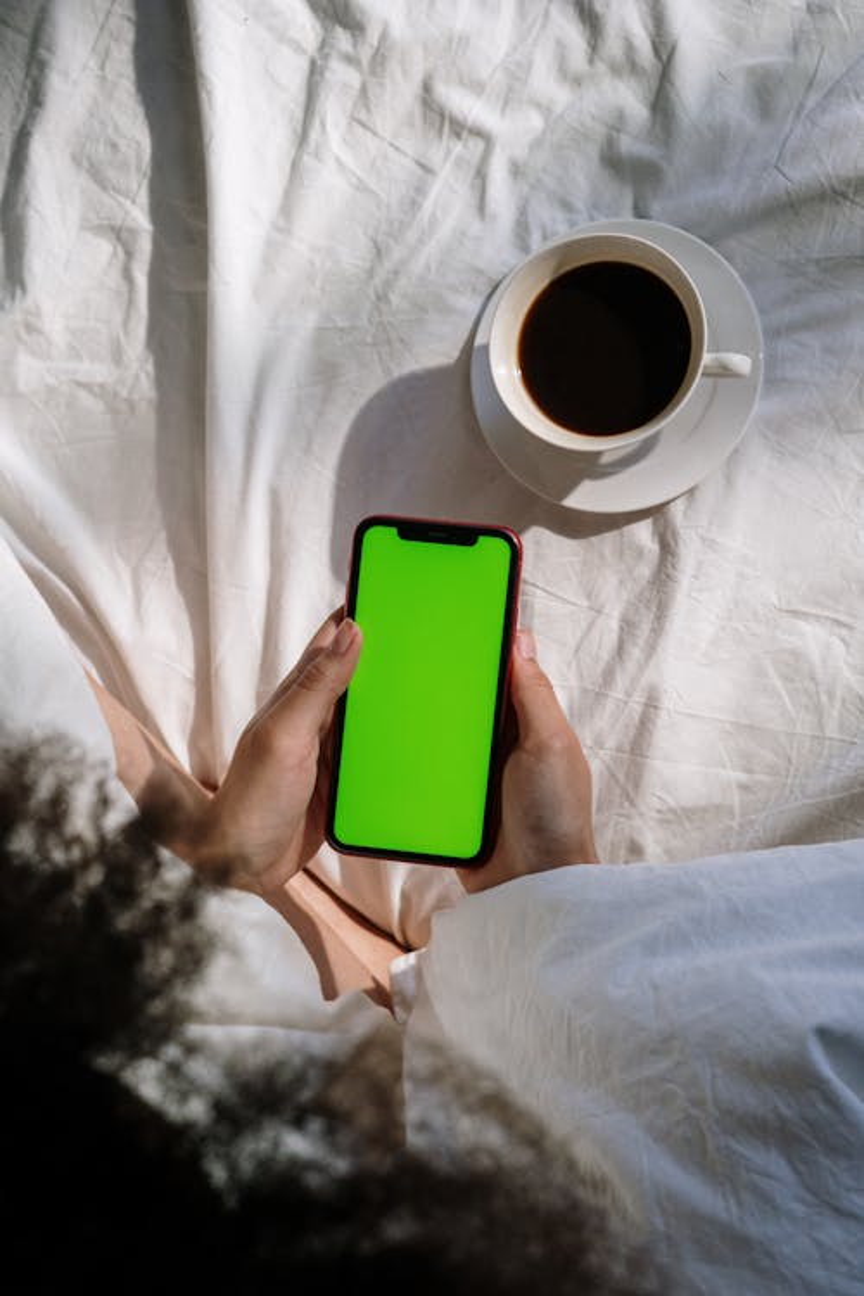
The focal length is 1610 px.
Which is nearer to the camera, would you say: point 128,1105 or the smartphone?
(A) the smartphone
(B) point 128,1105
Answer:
B
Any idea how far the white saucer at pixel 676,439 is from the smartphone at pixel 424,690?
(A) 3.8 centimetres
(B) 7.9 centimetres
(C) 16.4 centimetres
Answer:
C
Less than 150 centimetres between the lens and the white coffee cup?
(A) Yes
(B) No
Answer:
A
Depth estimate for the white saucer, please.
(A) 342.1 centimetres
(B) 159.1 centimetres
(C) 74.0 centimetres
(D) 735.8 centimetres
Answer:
C
